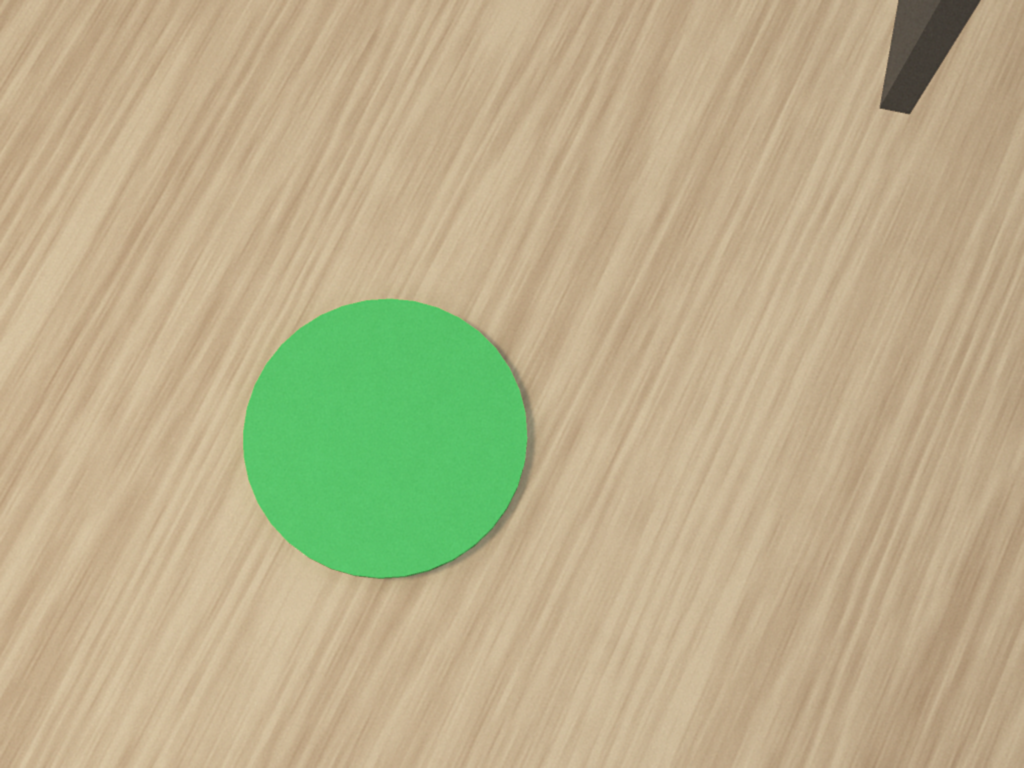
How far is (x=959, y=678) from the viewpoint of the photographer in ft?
1.424

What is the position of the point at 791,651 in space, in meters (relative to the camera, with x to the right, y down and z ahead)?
(0.084, 0.080, 0.436)

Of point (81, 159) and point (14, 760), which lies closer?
point (14, 760)

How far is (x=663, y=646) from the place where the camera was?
1.433 feet

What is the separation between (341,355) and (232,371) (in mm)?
35

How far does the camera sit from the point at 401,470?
0.446m

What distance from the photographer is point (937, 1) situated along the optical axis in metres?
0.324

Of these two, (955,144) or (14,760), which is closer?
(14,760)

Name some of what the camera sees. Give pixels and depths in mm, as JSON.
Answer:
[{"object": "coaster", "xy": [385, 438], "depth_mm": 448}]

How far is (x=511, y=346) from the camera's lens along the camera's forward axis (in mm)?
459

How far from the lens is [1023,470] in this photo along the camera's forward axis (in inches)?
17.66

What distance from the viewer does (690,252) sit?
0.466 m

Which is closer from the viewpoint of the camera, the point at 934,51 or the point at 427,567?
the point at 934,51

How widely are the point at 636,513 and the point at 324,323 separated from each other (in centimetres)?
11.4

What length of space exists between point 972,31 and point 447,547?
243mm

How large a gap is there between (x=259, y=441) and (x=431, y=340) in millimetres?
62

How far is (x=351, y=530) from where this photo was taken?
44.2cm

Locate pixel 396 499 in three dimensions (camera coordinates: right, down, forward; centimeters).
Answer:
(-3.5, 3.5, 44.4)
